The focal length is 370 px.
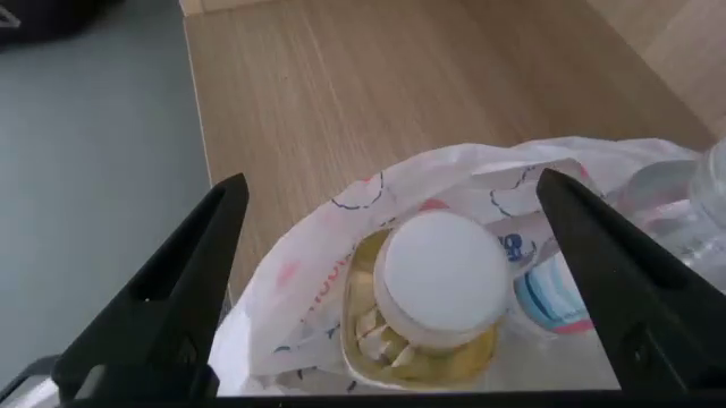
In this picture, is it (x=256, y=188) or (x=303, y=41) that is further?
(x=303, y=41)

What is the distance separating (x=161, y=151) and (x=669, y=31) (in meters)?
1.219

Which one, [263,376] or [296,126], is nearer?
[263,376]

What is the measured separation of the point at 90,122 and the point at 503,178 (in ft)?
4.511

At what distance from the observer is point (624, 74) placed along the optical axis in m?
0.408

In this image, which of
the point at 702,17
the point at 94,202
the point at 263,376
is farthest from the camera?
the point at 94,202

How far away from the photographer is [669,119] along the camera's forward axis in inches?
14.69

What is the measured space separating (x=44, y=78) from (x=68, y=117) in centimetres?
22.6

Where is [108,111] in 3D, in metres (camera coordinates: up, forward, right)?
(0.304, 1.219, -0.847)

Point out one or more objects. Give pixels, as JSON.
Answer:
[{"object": "clear bottle", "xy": [693, 186]}, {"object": "white cap", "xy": [441, 272]}]

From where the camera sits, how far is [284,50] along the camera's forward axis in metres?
0.408

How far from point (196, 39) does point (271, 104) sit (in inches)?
5.23

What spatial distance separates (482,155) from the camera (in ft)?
0.949

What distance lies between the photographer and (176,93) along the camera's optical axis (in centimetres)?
126.0

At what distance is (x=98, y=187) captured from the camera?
3.570 feet

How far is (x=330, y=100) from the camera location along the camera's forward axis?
0.377 meters

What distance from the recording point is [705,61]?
0.336m

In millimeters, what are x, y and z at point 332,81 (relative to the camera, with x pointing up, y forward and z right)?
(129, 389, -32)
